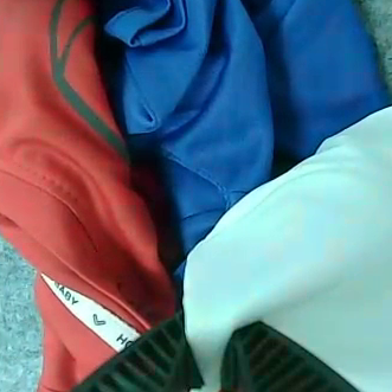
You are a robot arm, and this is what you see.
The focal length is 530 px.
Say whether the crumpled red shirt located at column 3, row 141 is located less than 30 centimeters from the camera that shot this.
yes
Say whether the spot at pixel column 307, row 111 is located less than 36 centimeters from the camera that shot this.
yes
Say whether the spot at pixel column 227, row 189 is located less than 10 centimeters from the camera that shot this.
no
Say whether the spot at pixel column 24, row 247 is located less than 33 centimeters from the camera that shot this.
yes
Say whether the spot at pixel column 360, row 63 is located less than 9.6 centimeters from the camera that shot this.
no
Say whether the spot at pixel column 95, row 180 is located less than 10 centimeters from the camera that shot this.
no
